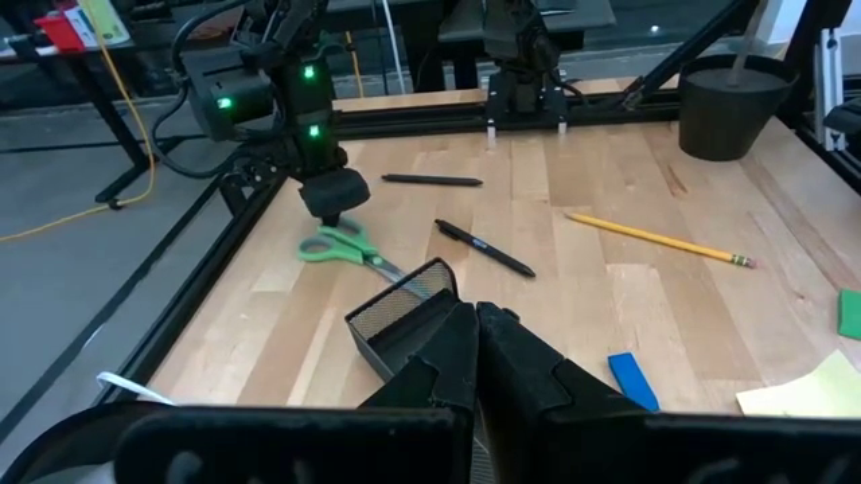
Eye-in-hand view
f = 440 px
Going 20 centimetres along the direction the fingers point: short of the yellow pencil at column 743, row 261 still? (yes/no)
yes
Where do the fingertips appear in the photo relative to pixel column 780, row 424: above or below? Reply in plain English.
The fingertips appear above pixel column 780, row 424 in the photo.
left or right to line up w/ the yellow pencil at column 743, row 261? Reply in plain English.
Right, no doubt.
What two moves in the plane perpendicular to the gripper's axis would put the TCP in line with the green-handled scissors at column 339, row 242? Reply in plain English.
It's 12.5 centimetres left and 11.9 centimetres down.
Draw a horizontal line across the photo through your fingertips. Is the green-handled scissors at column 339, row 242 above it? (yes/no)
Yes.
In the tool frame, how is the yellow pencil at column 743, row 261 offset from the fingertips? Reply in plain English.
It's 29.0 centimetres right, 10.3 centimetres down and 29.6 centimetres forward in the gripper's frame.
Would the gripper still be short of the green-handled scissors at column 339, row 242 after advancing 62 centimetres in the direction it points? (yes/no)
no
